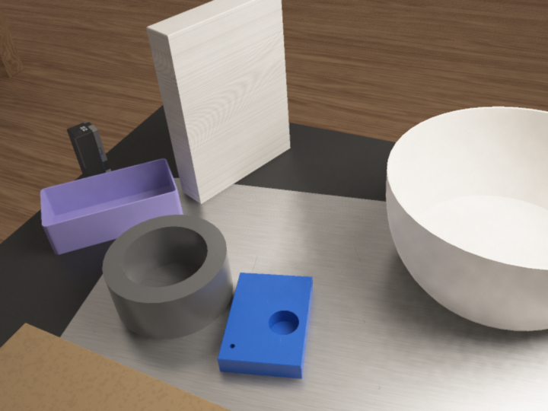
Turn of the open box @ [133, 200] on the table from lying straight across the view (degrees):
20°
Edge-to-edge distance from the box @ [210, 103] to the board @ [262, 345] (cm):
13.3 centimeters
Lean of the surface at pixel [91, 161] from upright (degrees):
0°
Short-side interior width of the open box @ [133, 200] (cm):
6.3 centimeters
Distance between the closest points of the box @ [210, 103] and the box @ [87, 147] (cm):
8.0 centimeters
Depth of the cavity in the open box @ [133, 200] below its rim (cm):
3.8 centimeters
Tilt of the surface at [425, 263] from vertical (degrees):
6°
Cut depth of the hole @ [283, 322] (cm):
1.5 centimeters
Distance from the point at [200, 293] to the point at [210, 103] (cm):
20.6 centimeters
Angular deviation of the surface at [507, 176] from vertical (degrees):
23°
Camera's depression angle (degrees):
40°
